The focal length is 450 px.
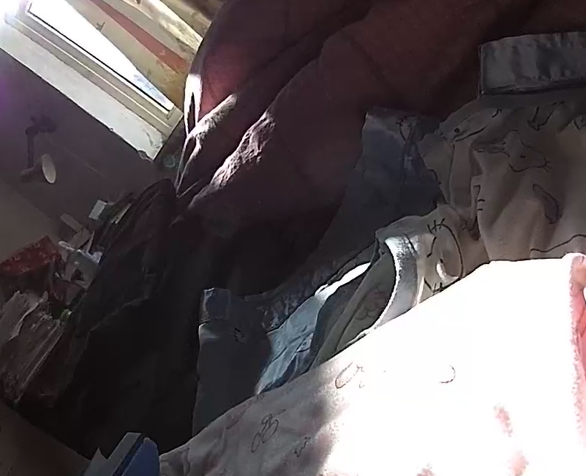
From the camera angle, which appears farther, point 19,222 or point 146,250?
point 19,222

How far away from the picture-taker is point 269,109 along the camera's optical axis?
0.42 m

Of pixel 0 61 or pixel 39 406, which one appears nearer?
pixel 39 406

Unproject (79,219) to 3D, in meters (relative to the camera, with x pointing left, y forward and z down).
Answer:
(0.996, 1.943, -0.117)

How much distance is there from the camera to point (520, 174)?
7.95 inches

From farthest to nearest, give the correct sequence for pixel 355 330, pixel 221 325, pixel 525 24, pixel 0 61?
pixel 0 61
pixel 221 325
pixel 525 24
pixel 355 330

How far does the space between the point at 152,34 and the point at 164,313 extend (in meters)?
1.18

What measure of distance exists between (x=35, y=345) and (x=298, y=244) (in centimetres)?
114.8

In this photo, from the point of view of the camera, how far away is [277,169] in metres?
0.41

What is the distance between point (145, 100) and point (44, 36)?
23.39 inches

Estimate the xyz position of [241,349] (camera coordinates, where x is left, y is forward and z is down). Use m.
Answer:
(0.044, 0.375, 0.094)

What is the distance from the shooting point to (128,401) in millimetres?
400

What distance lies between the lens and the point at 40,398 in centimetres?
111.7

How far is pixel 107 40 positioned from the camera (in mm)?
1313

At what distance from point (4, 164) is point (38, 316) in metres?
1.03

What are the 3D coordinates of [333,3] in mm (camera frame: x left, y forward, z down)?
(-36, 391, -229)

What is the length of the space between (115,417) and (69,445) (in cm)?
103.1

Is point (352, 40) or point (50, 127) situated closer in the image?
point (352, 40)

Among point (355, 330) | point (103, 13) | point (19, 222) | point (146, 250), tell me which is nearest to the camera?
point (355, 330)

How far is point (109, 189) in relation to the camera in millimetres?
1791

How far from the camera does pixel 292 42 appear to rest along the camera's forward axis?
1.451 feet

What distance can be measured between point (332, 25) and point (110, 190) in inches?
63.18

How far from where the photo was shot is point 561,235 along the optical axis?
167 millimetres
